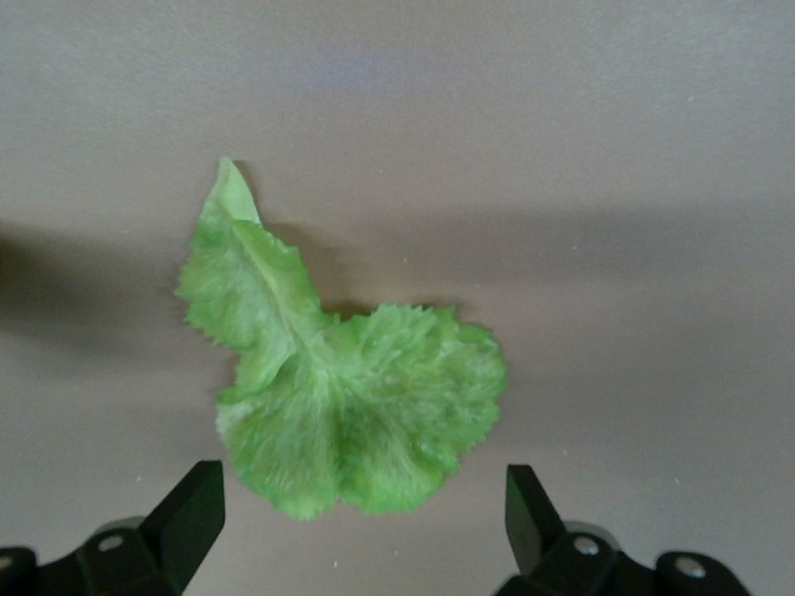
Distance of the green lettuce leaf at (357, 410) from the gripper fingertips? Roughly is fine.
5 cm
